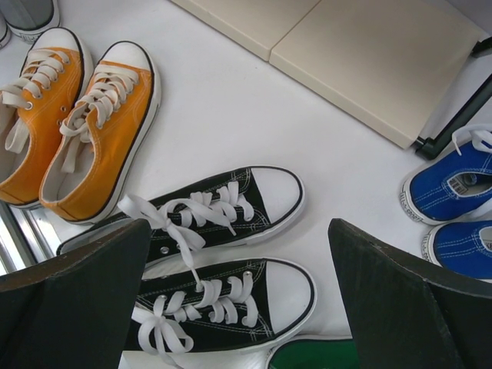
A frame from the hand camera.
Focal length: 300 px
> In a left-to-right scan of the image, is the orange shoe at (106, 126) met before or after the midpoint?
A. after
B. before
B
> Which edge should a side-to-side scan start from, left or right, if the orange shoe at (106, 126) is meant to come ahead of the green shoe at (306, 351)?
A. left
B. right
A
